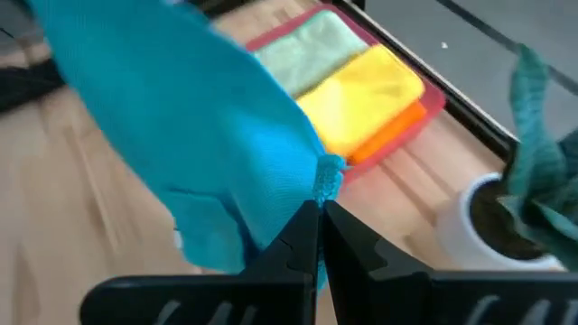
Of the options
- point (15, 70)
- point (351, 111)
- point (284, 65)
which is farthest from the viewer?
point (15, 70)

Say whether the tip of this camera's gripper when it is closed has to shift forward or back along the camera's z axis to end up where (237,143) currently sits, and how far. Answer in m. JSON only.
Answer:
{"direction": "forward", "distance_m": 0.034}

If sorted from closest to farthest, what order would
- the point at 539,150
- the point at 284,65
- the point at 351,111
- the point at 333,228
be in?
the point at 333,228
the point at 539,150
the point at 351,111
the point at 284,65

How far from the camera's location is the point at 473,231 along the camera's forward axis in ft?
0.94

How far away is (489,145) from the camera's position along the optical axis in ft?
1.34

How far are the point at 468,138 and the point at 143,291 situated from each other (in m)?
0.47

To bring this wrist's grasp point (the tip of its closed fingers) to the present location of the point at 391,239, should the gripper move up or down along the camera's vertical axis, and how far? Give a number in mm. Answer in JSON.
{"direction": "down", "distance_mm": 75}

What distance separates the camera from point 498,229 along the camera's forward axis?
0.29m

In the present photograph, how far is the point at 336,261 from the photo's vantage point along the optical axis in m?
0.08

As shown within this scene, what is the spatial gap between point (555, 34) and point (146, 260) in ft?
7.31

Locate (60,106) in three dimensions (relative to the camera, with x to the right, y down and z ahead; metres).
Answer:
(-0.401, -0.098, 0.493)

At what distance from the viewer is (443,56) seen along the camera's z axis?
1608 mm

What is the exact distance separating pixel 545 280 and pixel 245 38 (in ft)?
1.89

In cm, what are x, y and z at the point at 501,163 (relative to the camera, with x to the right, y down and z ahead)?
(28.1, 0.0, 39.4)

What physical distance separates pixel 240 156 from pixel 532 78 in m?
0.21

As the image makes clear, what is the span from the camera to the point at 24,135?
0.47m

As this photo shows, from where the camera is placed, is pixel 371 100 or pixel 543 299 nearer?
pixel 543 299

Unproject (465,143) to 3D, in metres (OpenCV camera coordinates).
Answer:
(0.242, -0.028, 0.412)

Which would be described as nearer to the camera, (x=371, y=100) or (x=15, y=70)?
(x=371, y=100)

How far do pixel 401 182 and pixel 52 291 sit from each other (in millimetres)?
459

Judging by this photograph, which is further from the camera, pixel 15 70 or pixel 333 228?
pixel 15 70

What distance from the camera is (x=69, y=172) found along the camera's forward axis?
430 mm

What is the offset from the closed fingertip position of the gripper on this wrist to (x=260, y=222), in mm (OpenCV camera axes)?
(-27, 9, 29)

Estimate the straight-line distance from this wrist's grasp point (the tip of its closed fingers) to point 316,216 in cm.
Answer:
2.0

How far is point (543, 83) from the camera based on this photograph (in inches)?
7.93

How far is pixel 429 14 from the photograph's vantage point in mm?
1778

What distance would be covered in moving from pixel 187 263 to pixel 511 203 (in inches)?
13.29
